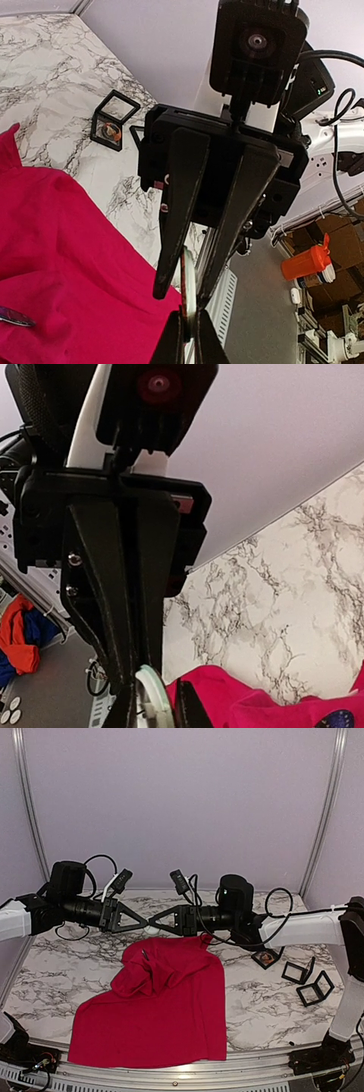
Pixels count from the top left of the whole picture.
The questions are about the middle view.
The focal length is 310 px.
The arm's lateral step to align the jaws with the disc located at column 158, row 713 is 0.2 cm to the right.
